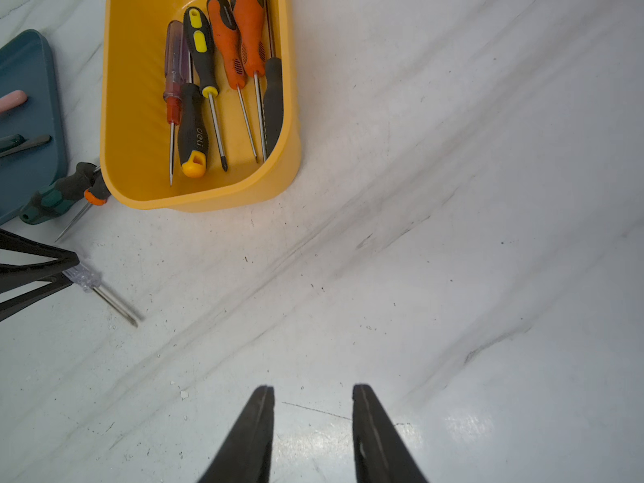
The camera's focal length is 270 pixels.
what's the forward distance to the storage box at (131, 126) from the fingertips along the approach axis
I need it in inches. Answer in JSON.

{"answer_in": 7.9}

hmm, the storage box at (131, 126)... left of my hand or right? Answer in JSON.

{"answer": "left"}

